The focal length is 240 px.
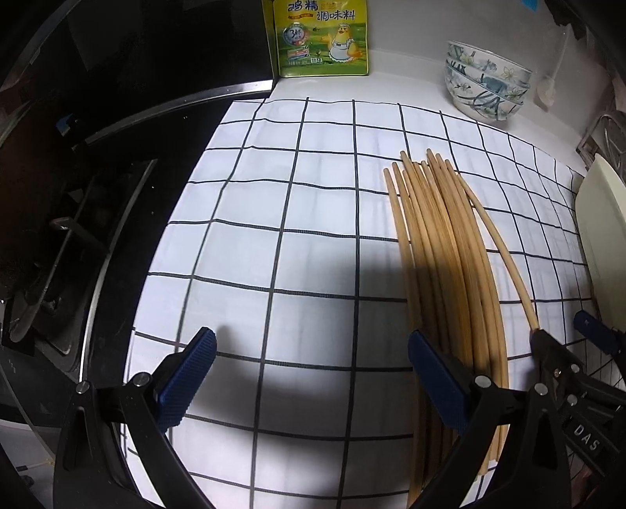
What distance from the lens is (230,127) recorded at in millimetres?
187

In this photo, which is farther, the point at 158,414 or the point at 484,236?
the point at 484,236

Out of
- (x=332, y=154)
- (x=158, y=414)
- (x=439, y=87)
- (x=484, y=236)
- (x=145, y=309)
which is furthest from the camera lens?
(x=439, y=87)

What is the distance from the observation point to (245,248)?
0.457 feet

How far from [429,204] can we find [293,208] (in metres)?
0.10

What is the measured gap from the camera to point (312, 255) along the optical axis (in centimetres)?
14.0

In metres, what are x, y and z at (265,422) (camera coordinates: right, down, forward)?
(-0.024, 0.082, 0.102)

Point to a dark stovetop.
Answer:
(78, 219)

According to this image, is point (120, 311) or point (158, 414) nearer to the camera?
point (158, 414)

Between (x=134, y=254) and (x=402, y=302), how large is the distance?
0.20 m

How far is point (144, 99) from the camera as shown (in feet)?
0.79

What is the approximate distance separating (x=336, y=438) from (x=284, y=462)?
0.03 metres

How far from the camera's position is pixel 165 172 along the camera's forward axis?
0.621 feet

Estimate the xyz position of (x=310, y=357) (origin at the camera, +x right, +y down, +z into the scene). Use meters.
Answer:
(-0.001, 0.049, 0.116)

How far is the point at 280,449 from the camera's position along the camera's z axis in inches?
3.75

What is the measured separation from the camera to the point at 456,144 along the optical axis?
0.18m

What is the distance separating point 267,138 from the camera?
0.595 ft
